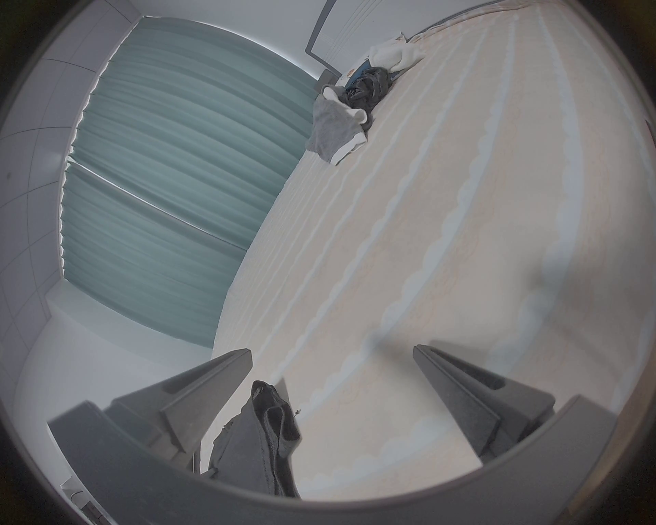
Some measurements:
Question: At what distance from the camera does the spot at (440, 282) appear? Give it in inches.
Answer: 4.2 in

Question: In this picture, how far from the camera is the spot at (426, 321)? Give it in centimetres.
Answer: 10.4 cm

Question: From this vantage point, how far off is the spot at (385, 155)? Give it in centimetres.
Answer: 23.0 cm

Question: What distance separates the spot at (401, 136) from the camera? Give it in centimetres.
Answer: 21.4 cm

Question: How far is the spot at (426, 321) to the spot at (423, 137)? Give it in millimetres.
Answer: 211 mm

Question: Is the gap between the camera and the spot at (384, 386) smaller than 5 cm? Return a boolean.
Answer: false

